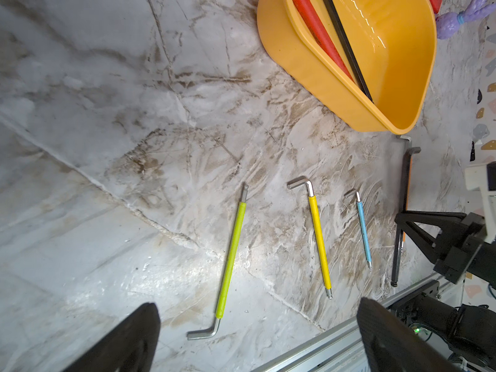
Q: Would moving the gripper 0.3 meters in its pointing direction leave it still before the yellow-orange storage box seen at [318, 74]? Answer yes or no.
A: No
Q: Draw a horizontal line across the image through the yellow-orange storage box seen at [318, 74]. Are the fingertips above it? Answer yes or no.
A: No
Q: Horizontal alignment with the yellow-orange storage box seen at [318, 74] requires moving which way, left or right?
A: right
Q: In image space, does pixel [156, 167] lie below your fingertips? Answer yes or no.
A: No
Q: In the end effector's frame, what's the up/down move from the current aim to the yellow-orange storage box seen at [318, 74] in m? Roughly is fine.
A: 0.09 up
